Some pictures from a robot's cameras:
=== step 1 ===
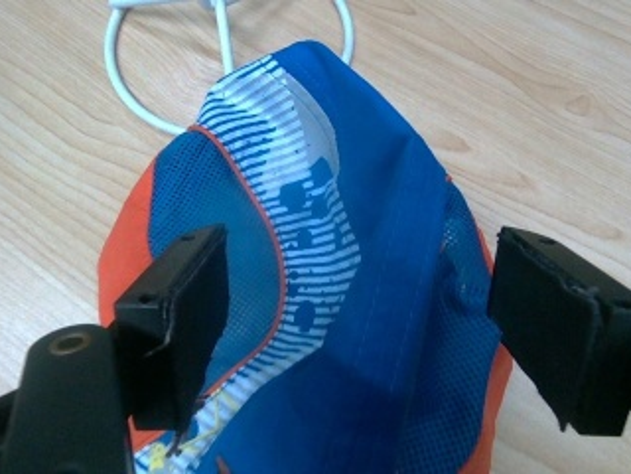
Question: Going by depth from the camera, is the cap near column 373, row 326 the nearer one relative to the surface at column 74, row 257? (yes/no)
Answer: yes

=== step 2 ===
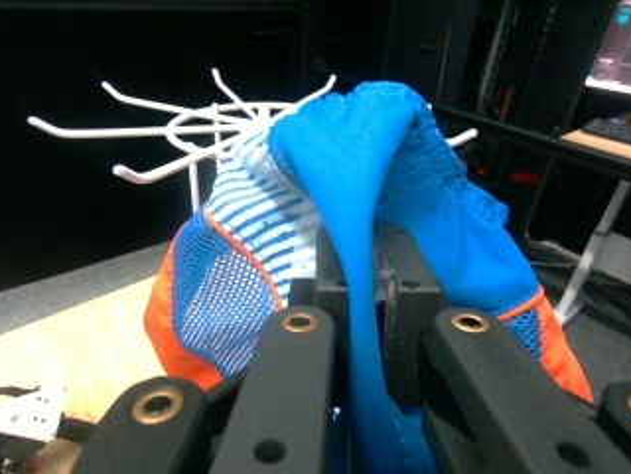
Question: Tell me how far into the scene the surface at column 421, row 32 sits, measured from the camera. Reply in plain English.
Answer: The surface at column 421, row 32 sits 157.0 cm from the camera.

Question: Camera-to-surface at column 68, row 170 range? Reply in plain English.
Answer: The distance from the camera to the surface at column 68, row 170 is 135.3 cm.

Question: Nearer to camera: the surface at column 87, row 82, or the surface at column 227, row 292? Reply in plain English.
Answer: Weighing the surface at column 87, row 82 against the surface at column 227, row 292 for camera distance, the nearer is the surface at column 227, row 292.

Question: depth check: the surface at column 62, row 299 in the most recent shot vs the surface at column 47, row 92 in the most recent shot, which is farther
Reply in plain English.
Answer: Between the surface at column 62, row 299 in the most recent shot and the surface at column 47, row 92 in the most recent shot, the one lying at greater depth is the surface at column 62, row 299 in the most recent shot.

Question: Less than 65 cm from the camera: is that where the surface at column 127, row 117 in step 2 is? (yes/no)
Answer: no

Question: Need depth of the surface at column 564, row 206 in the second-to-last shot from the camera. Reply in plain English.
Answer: The surface at column 564, row 206 in the second-to-last shot has a depth from the camera of 21.0 cm.

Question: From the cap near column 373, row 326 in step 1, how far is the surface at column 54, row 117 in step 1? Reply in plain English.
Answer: Taking depth into account, the cap near column 373, row 326 in step 1 and the surface at column 54, row 117 in step 1 are 20.9 cm apart.

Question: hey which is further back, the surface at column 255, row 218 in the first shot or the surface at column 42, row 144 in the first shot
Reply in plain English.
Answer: Of the surface at column 255, row 218 in the first shot and the surface at column 42, row 144 in the first shot, the more distant from the viewpoint is the surface at column 42, row 144 in the first shot.

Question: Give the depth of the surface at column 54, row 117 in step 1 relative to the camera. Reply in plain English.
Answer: In camera coordinates, the surface at column 54, row 117 in step 1 has a depth of 22.5 cm.

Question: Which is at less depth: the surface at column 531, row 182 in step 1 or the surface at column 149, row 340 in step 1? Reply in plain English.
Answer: Between the surface at column 149, row 340 in step 1 and the surface at column 531, row 182 in step 1, the nearer to the camera turns out to be the surface at column 149, row 340 in step 1.

